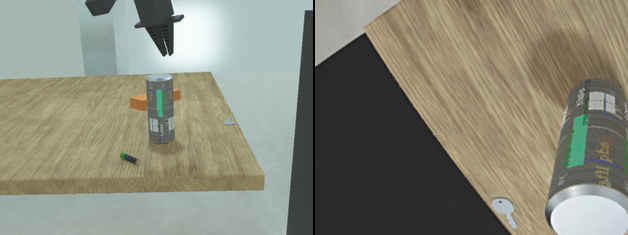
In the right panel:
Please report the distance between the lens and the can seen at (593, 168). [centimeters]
About 18.4cm
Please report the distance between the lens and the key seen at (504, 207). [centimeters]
About 39.4cm
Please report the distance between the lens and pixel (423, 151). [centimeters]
About 85.9cm
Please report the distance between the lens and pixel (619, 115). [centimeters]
About 23.2cm
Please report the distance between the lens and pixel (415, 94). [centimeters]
About 34.8cm
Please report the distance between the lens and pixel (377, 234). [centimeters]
About 66.2cm
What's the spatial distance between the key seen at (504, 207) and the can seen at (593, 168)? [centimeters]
About 22.6cm
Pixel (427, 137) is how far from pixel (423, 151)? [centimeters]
About 4.1cm
